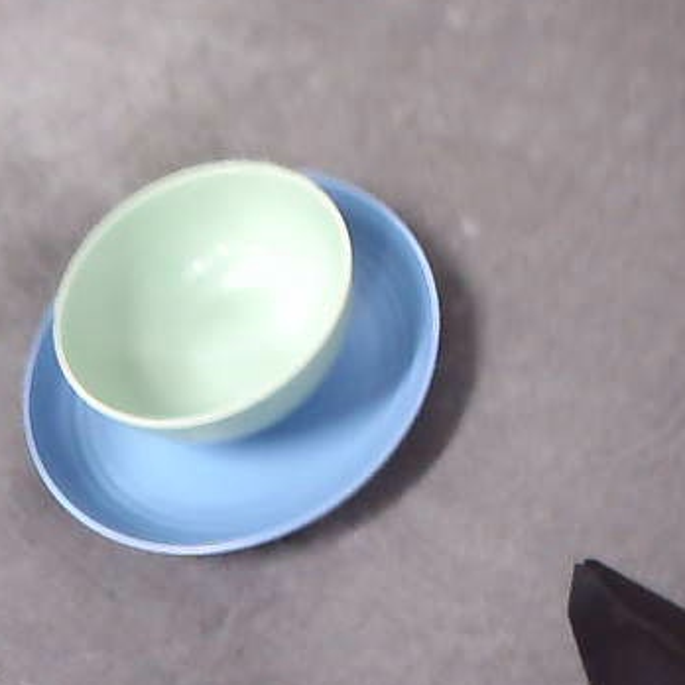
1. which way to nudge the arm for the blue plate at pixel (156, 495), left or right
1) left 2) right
1
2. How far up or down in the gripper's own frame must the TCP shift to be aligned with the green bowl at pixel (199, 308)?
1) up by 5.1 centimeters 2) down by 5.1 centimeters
2
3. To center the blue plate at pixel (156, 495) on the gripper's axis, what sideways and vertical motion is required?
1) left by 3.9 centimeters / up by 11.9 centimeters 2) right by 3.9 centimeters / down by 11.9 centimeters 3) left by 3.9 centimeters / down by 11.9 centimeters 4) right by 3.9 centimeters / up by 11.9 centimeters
3
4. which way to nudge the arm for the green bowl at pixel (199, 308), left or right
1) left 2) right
1
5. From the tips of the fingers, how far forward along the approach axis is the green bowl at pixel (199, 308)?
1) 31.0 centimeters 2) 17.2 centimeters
1
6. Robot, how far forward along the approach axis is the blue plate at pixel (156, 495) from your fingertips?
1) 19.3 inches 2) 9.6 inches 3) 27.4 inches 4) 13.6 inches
2
